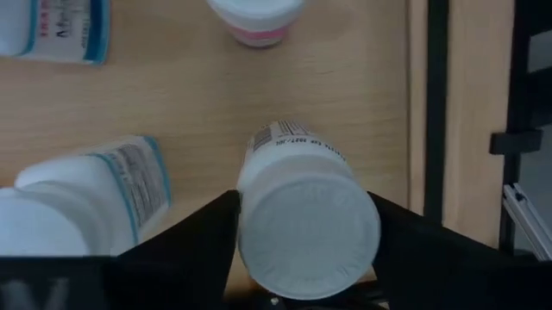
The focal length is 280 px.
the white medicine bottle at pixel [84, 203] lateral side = left
